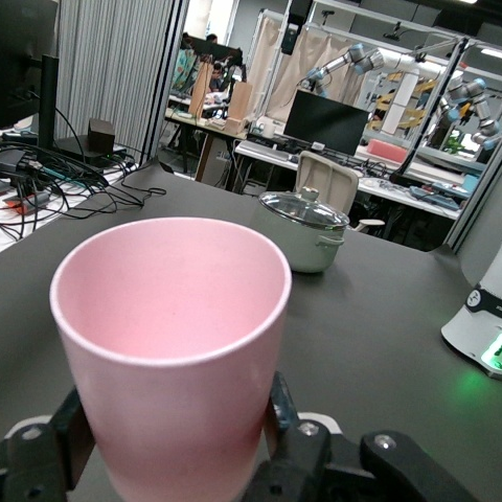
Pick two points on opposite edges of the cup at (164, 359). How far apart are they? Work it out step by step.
Physical size ≈ 5.5 cm
Opposite edges: (68, 359), (276, 359)
Apparent size = 276 − 68 = 208 px
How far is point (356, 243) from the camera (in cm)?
138.1
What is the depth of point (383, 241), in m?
1.478
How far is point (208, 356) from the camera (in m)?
0.091
